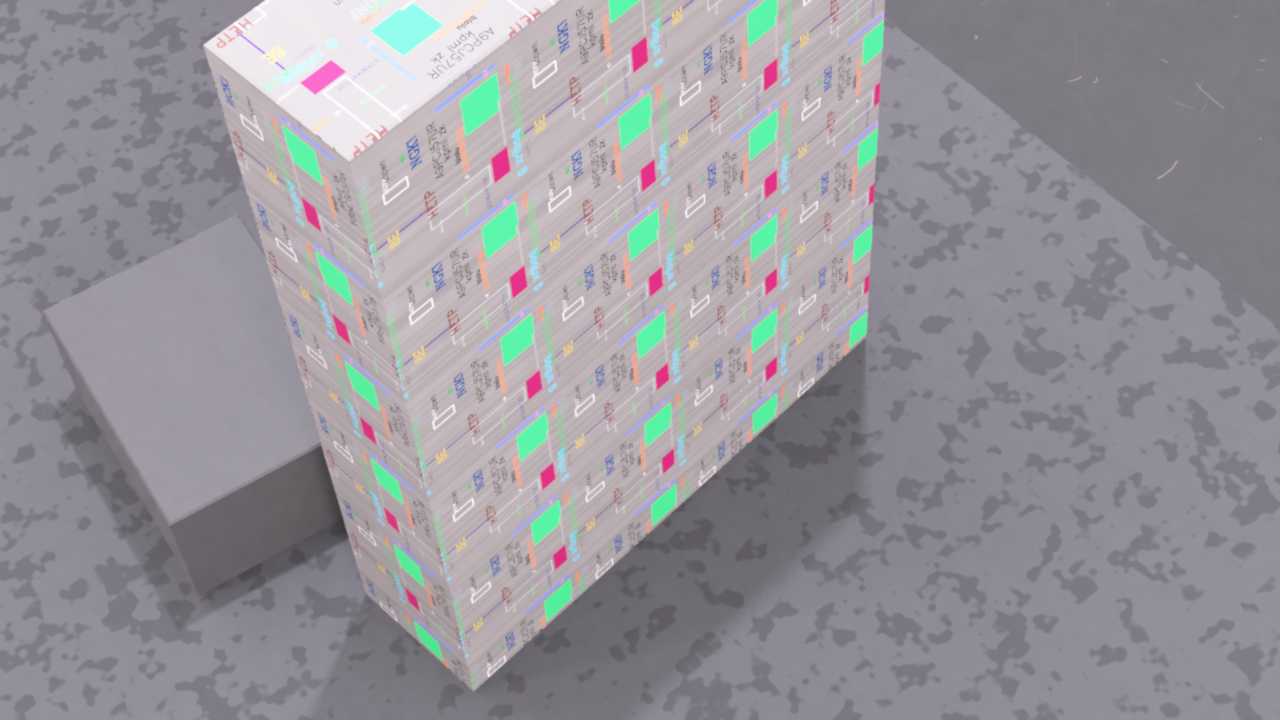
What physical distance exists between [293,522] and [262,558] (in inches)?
0.73

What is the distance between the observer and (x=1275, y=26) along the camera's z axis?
5.949ft

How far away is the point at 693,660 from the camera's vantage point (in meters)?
0.810

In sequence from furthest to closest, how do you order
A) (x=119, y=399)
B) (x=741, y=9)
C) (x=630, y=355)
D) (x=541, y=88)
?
(x=119, y=399) > (x=630, y=355) > (x=741, y=9) > (x=541, y=88)

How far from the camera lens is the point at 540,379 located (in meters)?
0.709

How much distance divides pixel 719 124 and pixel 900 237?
0.735ft

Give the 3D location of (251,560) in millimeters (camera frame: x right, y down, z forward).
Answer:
(-138, 71, 835)

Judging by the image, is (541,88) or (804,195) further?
(804,195)

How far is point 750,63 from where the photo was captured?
2.267ft

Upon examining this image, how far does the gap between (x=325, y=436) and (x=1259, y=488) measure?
1.096ft

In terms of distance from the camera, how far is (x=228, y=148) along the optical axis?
0.949 metres

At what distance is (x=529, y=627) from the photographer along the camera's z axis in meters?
0.809

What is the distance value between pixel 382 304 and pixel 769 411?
264mm

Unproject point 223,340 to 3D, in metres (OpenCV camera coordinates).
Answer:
(-0.147, -0.007, 0.833)

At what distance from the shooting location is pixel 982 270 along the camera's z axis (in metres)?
0.898

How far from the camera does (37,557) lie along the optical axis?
2.773ft

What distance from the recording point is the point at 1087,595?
2.680ft

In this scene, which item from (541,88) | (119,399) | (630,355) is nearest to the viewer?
(541,88)

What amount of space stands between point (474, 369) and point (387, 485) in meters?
0.067

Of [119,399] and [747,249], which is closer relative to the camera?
[747,249]

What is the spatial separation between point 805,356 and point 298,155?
29.8cm

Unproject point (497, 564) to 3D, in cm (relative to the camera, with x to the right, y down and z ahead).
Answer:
(-4.6, 6.6, 76.2)
